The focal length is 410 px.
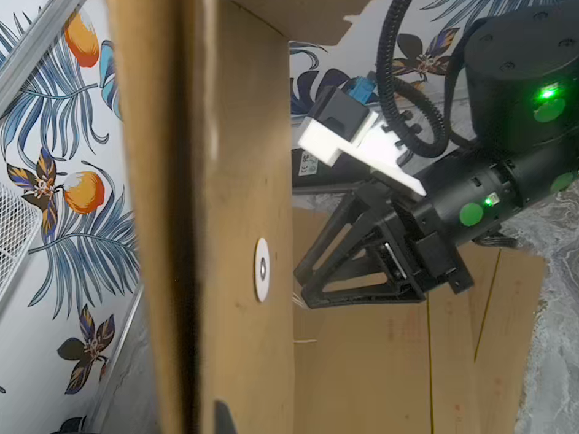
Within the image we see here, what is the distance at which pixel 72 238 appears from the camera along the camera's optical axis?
60.9 cm

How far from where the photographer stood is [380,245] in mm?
306

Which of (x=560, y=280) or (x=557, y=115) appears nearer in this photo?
(x=557, y=115)

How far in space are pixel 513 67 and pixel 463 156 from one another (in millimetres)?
64

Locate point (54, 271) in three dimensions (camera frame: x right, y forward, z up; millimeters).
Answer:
(-360, 577, -79)

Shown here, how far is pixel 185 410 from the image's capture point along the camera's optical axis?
6.7 cm

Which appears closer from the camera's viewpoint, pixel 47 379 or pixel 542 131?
pixel 542 131

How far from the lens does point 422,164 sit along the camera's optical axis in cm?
31.2

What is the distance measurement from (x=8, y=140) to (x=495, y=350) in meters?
0.648

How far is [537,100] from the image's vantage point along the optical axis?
258 mm

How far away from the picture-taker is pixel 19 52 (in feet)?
1.604

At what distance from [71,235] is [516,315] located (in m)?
0.596

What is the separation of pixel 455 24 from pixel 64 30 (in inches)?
23.94

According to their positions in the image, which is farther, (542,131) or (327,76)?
(327,76)

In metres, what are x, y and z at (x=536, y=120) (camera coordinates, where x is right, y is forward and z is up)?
(0.136, 0.270, 0.053)

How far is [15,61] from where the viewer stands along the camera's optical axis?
48.1 cm

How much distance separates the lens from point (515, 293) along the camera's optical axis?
0.533 metres

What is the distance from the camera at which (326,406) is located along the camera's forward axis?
0.528 metres

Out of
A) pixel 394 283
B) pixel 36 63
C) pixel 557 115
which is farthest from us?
pixel 36 63

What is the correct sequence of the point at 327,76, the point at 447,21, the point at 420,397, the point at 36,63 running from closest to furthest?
the point at 420,397 → the point at 36,63 → the point at 447,21 → the point at 327,76

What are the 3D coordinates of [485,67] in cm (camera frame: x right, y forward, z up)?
(10.6, 25.7, 7.9)

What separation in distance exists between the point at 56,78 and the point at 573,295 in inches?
28.26

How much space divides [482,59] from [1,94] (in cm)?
53.2
